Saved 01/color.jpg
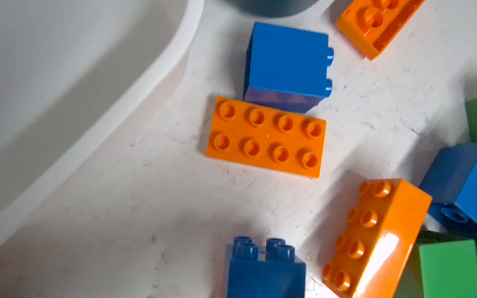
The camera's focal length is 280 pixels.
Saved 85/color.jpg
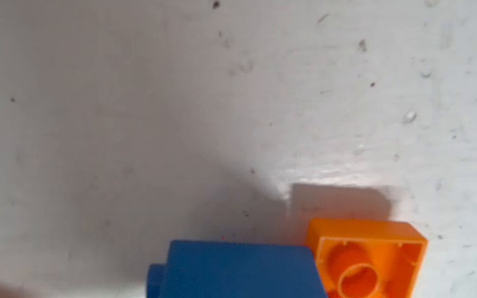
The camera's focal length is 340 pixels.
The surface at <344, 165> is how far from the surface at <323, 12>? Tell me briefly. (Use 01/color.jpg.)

Roughly 9.1 centimeters.

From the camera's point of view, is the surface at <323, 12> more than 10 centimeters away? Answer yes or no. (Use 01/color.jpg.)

yes

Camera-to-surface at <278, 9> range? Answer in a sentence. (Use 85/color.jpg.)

It's 8.6 centimeters away.

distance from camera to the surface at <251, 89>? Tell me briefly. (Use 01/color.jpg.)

13.8 centimeters.

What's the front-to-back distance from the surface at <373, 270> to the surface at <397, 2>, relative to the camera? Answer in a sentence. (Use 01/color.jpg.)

It's 3.8 centimeters farther away.

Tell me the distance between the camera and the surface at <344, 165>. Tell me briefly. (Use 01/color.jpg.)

Approximately 16.9 centimeters.

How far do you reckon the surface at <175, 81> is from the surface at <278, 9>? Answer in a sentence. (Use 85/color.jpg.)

It comes to 3.1 centimeters.

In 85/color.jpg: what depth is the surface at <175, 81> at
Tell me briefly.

8.9 centimeters, roughly.

